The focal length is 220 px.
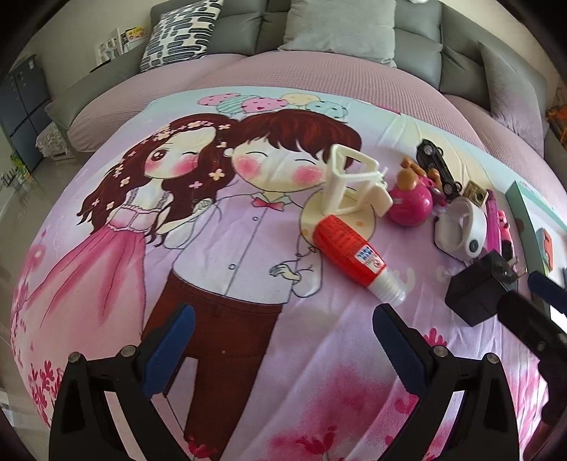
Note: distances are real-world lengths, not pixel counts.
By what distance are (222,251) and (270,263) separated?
3.5cm

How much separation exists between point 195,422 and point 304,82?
1.665ft

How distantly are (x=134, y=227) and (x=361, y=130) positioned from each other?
0.860 ft

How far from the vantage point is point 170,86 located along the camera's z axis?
43.3 cm

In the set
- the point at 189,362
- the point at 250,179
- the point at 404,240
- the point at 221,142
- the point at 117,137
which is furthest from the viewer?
the point at 117,137

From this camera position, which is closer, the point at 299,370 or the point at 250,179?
the point at 299,370

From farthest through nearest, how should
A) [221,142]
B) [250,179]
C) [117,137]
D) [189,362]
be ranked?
[117,137], [221,142], [250,179], [189,362]

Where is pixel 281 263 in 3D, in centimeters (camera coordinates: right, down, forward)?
(-0.1, 1.3, 14.5)

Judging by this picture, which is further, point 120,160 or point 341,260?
point 120,160

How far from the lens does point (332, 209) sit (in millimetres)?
159

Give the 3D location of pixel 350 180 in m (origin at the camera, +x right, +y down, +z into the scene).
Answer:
(0.042, -0.039, 0.126)

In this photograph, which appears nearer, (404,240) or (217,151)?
(404,240)

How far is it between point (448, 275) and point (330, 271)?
0.103 meters

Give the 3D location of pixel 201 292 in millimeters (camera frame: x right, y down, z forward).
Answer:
(-53, 31, 132)

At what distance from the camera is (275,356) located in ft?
0.373

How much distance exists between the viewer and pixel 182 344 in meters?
0.089

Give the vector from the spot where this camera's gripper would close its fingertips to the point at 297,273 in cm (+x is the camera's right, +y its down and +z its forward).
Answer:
(1.0, -1.6, 1.1)

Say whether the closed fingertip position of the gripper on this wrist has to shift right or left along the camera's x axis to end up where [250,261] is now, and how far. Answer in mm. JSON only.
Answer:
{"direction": "left", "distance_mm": 21}

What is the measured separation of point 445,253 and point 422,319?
0.218ft

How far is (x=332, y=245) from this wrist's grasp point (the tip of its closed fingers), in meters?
0.047

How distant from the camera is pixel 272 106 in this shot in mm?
248

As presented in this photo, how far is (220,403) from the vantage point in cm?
9.8

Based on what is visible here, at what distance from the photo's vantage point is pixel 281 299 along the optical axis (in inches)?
5.17

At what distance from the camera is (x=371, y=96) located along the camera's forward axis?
316mm

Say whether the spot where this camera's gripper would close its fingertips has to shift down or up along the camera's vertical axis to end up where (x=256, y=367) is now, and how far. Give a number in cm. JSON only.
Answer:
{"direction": "down", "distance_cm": 3.6}

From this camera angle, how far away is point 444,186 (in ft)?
0.539

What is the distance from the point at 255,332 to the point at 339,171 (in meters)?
0.116
